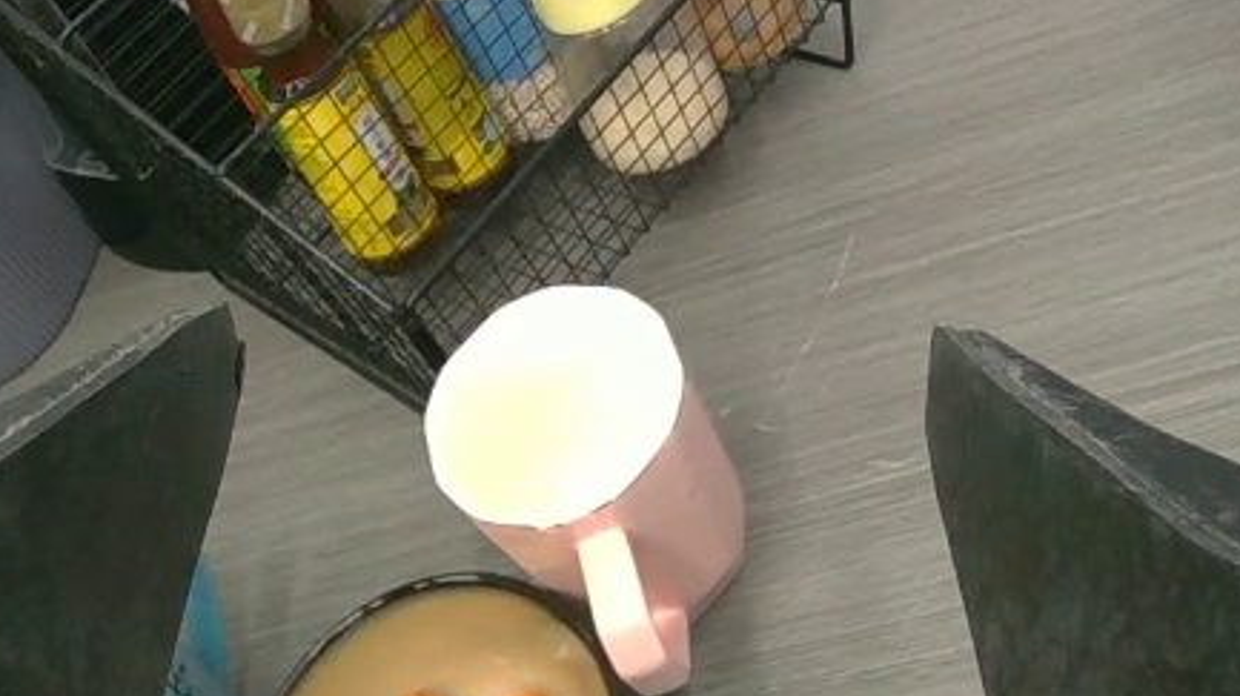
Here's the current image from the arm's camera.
Relative to the camera, the bowl at (471,637) sits at a depth of 40.6 centimeters.
From the lens, the pink mug at (571,442) is about 36.0 centimeters away.
From the image, the width of the pink mug at (571,442) is estimated at 7.4 centimeters.
